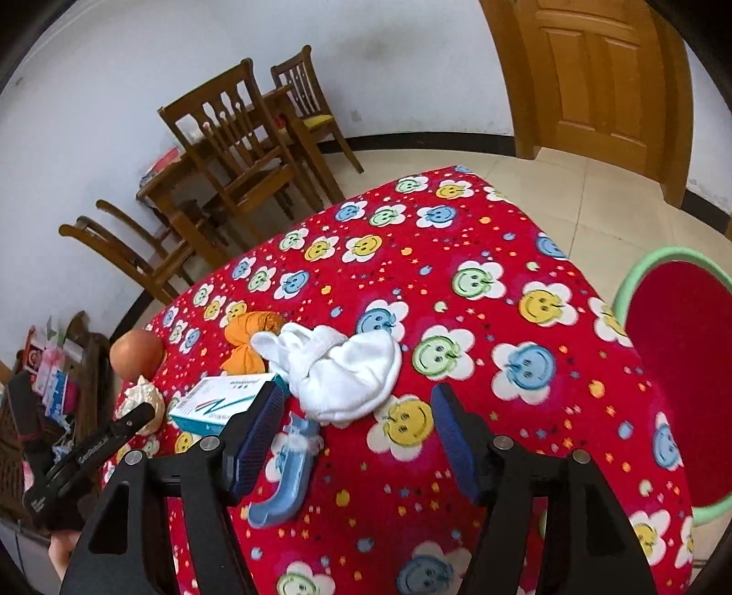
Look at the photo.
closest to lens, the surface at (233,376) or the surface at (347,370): The surface at (347,370)
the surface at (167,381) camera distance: 25.9 cm
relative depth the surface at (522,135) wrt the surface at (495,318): 90.0 cm
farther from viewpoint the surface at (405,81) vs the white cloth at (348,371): The surface at (405,81)
